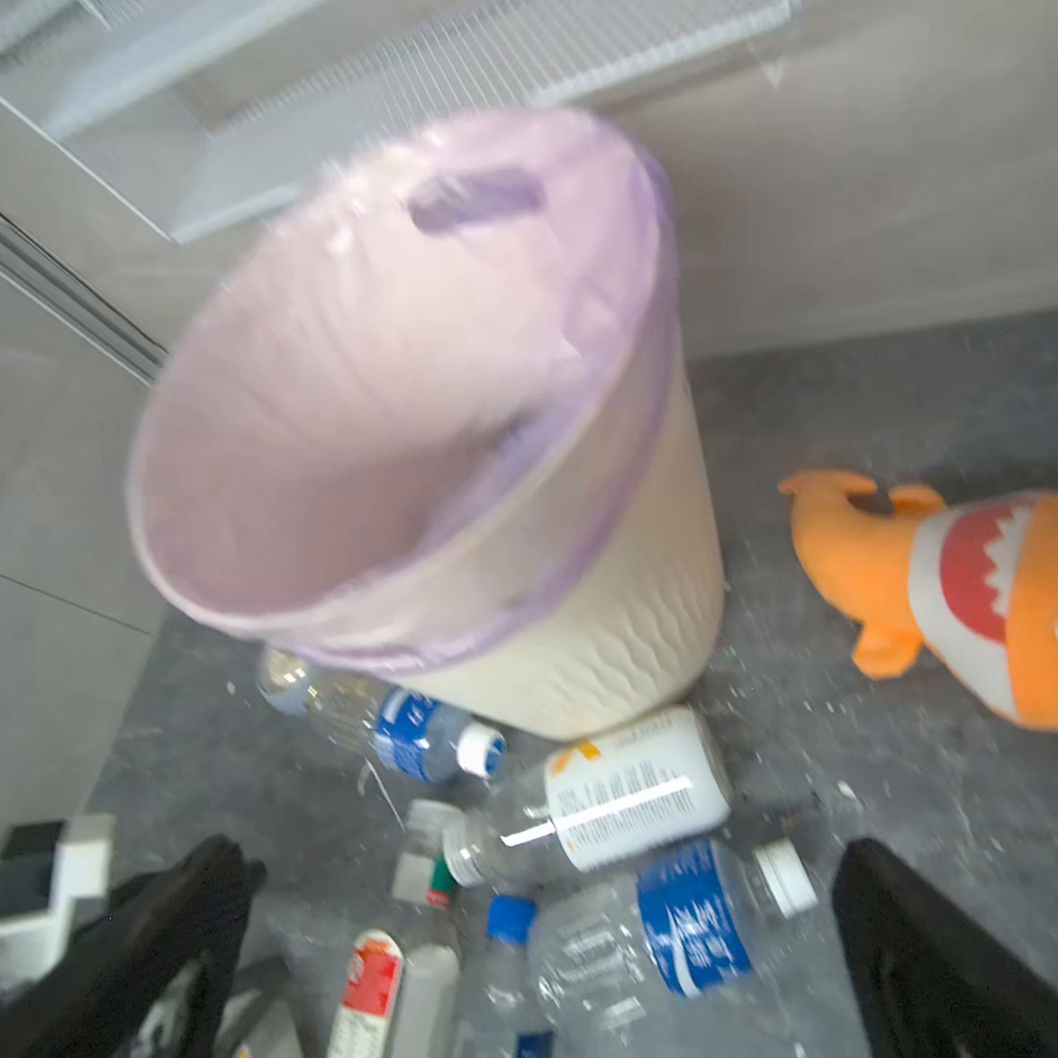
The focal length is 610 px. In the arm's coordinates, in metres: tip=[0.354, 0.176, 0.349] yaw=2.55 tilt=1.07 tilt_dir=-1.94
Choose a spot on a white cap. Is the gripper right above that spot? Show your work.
White cap: pixel (777, 857)
Going straight down, the gripper lands at: (743, 904)
Error right in the picture ≈ 0.021 m
Error up in the picture ≈ 0.020 m
Picture right, in the arm's axes = (cos(yaw), sin(yaw)) = (cos(2.55), sin(2.55)) = (-0.830, 0.558)
Picture up, in the arm's axes = (-sin(yaw), cos(yaw)) = (-0.558, -0.830)
Move = error right × picture right + error up × picture up = 0.021 × (-0.830, 0.558) + 0.020 × (-0.558, -0.830) = (-0.029, -0.005) m
Target = tip + move = (0.354, 0.176) + (-0.029, -0.005) = (0.325, 0.171) m
Length of the move = √((-0.029)² + (-0.005)²) = 0.029 m
Lined up (within 0.02 m)? 0.029 ≥ 0.02, so no
